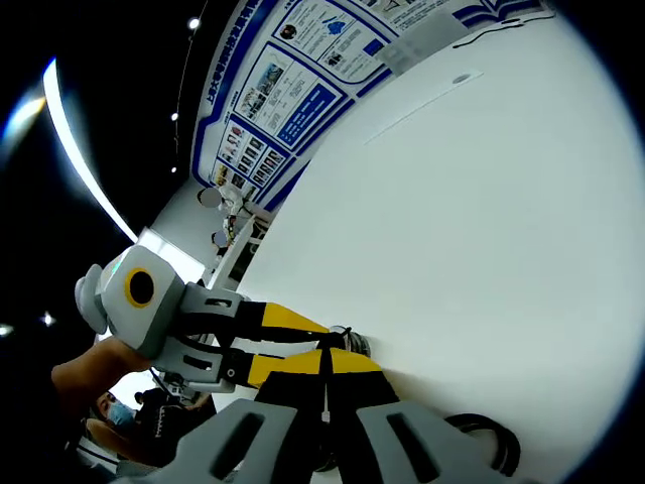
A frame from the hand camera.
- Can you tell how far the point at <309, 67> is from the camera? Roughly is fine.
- ~1538 millimetres.
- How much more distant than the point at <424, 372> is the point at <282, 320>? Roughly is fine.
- ~48 millimetres.
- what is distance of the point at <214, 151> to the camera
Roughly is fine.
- ~2957 millimetres.
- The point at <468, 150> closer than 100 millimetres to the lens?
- No.
